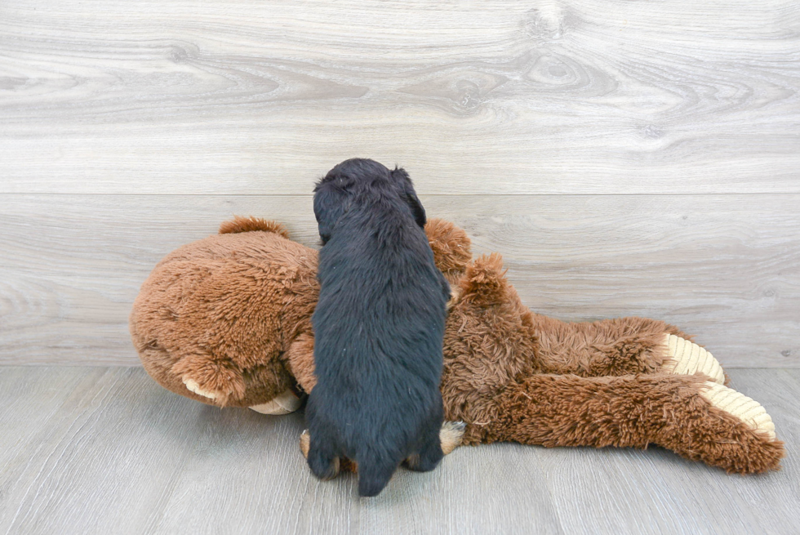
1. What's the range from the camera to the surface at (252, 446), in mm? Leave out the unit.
670
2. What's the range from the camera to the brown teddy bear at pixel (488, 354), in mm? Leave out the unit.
663
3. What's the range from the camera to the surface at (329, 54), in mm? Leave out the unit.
708
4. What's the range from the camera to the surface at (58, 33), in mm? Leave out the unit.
712
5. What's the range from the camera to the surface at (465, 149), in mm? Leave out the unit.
728
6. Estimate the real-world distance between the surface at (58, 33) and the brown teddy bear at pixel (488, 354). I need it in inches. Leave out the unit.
21.5
